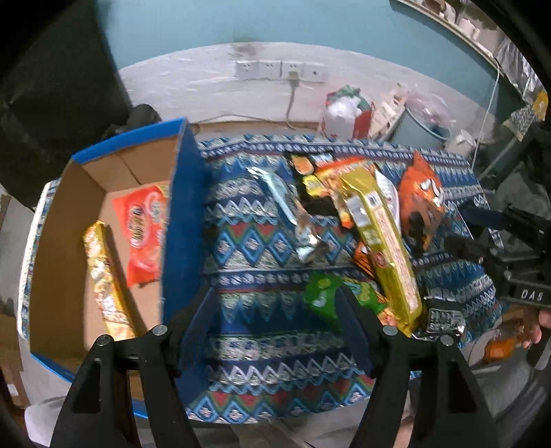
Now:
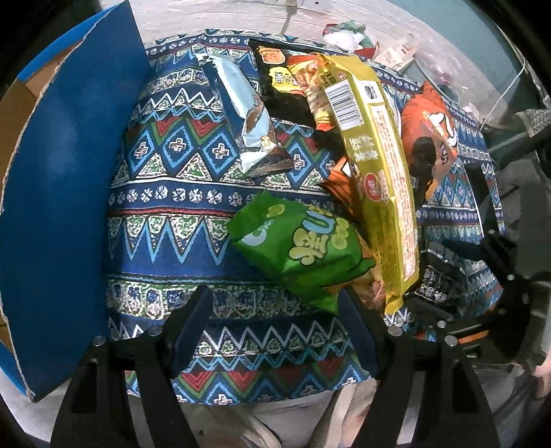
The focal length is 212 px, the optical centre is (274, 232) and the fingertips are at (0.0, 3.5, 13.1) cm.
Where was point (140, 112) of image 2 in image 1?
[212, 214]
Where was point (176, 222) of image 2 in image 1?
[261, 297]
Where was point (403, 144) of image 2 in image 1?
[399, 221]
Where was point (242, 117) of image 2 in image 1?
[293, 223]
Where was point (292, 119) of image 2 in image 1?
[323, 214]
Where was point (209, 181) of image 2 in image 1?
[278, 268]
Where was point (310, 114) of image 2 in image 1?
[335, 209]
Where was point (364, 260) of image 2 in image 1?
[380, 305]
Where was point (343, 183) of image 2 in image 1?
[363, 257]
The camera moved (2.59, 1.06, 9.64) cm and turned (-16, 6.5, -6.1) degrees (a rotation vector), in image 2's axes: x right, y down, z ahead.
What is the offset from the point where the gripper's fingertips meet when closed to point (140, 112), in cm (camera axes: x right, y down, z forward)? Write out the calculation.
Same point in image 1: (212, 214)
Lens distortion: too large to triangulate
Depth by eye ≈ 15.2 cm
Right of the camera ≈ -13.2 cm
Down from the camera ≈ -11.8 cm
From the fingertips = (right, down, depth) - fingertips = (-13.2, -11.8, 15.2) - (0.0, 3.5, 13.1) = (-13.2, -15.3, 2.1) cm
Between the fingers? no
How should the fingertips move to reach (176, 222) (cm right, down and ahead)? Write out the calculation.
Same point in image 1: (261, 297)
Lens distortion: too large to triangulate
Depth by eye ≈ 14.4 cm
Right of the camera ≈ -7.2 cm
Down from the camera ≈ -0.8 cm
From the fingertips = (right, down, depth) - fingertips = (-7.2, -0.8, 14.4) - (0.0, 3.5, 13.1) = (-7.2, -4.3, 1.3) cm
Between the fingers? no
